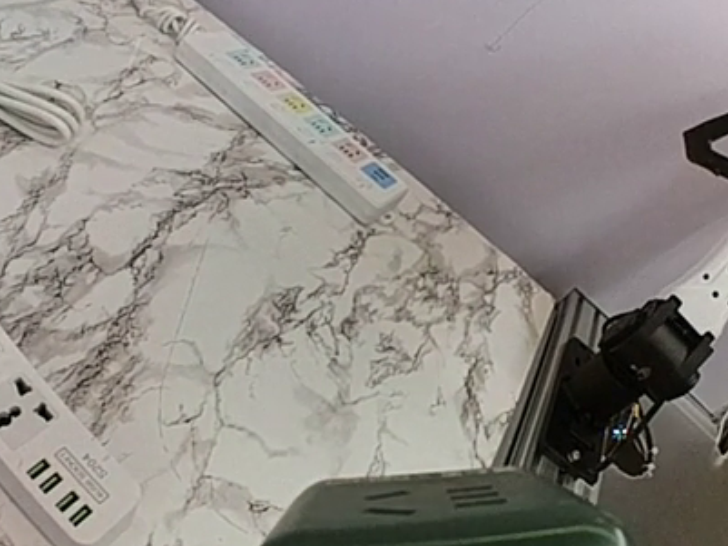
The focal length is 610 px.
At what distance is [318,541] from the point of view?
76 mm

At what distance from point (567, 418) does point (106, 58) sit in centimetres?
59.1

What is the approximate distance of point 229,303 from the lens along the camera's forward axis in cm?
45.2

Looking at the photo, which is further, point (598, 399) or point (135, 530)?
point (598, 399)

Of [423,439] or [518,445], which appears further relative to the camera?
[518,445]

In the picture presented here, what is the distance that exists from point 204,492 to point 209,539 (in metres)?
0.029

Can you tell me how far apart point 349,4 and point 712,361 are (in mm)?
674

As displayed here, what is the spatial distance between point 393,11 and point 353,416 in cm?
52.1

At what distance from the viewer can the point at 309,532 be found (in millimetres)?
78

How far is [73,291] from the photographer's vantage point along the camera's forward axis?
384 millimetres

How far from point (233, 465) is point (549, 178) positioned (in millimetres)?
532

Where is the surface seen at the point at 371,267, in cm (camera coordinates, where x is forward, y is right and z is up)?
(57.6, 0.7, 0.5)

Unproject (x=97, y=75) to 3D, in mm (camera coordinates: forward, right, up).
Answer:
(557, -269, 197)

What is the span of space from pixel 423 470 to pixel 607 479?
0.217m

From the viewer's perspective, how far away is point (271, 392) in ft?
1.362

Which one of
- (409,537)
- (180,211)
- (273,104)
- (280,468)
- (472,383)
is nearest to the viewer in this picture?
(409,537)

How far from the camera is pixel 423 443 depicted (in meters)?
0.454

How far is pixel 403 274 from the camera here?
59.4 centimetres

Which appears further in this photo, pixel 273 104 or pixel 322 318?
pixel 273 104

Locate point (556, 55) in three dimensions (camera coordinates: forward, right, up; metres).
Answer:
(0.664, 0.218, 0.258)

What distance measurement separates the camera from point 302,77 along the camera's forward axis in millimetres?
813

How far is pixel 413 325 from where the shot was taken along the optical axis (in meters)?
0.549

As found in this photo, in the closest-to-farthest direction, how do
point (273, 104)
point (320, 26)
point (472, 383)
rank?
1. point (472, 383)
2. point (273, 104)
3. point (320, 26)
